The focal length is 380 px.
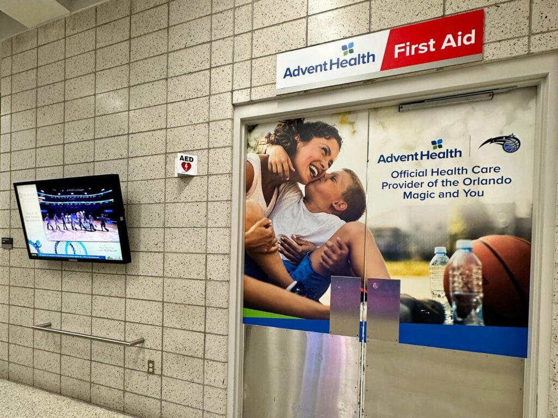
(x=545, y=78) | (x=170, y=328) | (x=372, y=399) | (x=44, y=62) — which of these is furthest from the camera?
(x=44, y=62)

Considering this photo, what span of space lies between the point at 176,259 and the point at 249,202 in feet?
2.26

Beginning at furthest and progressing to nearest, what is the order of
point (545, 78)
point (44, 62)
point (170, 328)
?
point (44, 62), point (170, 328), point (545, 78)

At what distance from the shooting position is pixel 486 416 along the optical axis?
1934 mm

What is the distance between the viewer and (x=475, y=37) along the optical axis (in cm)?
191

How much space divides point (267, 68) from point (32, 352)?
3212mm

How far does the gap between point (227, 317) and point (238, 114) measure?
4.52 feet

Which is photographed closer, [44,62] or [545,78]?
[545,78]

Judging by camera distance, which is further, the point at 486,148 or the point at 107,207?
the point at 107,207

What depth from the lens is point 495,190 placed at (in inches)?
76.6

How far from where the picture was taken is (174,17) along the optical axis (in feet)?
9.10

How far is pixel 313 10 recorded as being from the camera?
2318 mm

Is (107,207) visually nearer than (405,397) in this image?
No

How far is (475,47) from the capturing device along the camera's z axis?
1901 mm

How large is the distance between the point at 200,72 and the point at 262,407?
2.34 m

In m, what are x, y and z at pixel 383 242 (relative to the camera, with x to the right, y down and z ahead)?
(0.61, 0.20, 2.20)

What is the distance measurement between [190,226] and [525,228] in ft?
6.62

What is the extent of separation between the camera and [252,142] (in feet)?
8.65

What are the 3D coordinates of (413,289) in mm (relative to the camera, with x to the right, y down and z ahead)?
(753, 454, 2113)

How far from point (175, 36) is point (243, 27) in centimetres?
58

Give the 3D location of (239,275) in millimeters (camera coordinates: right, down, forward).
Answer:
(-266, 446, 2539)

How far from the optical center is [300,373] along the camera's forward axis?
2381mm

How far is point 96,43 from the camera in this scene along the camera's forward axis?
3127mm
